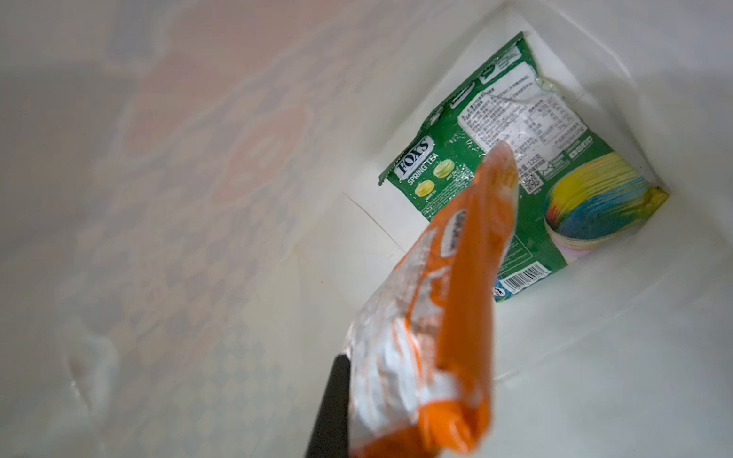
The distance from the camera to the surface at (534, 87) is 8.5 inches.
Between the orange packet @ (454, 279) and the surface at (686, 323), the one that comes first in depth is the orange packet @ (454, 279).
From the orange packet @ (454, 279) to the surface at (686, 323) it is 7.8 inches.
Compared with the surface at (723, 369), the surface at (572, 288) is farther from the lens by 2.5 inches.
When the surface at (676, 296) and the surface at (577, 132) are compared by distance to the camera, the closer is the surface at (676, 296).
From the surface at (572, 288) to the surface at (534, 87) it is 5.5 inches.
The surface at (601, 189) has a depth from the camera of 8.5 inches.
